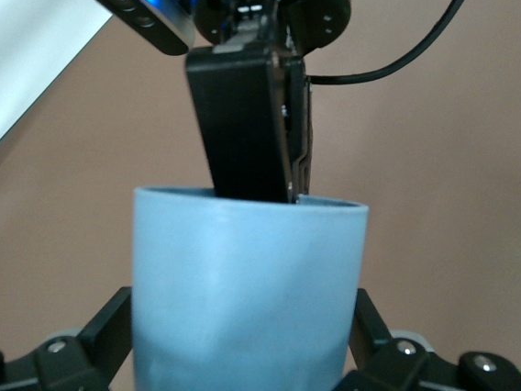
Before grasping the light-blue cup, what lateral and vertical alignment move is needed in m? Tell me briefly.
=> Correction is 0.005 m right and 0.035 m up.
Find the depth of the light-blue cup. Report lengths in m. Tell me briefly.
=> Close to 0.103 m.
